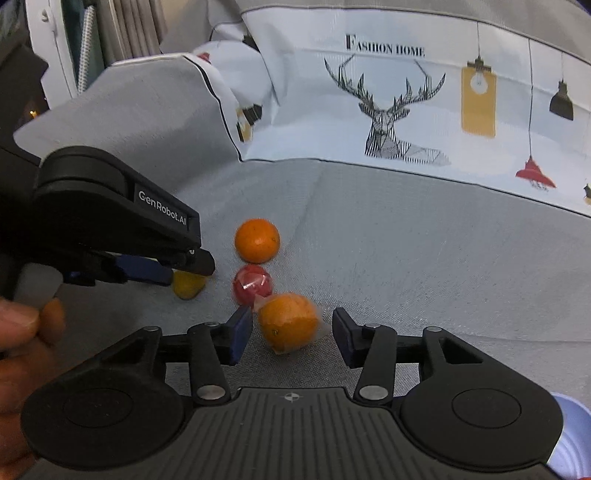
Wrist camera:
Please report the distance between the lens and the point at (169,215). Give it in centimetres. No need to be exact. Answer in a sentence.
The z-distance from the camera to the point at (169,215) is 11 centimeters.
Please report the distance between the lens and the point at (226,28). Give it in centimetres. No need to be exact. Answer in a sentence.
The z-distance from the camera to the point at (226,28) is 39 centimeters.
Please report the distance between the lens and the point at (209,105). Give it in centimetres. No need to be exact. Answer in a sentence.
The z-distance from the camera to the point at (209,105) is 31 centimeters.
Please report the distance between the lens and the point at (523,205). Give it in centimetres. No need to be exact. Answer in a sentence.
The z-distance from the camera to the point at (523,205) is 26 centimeters.
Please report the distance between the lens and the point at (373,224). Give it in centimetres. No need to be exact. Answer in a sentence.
The z-distance from the camera to the point at (373,224) is 26 centimeters.
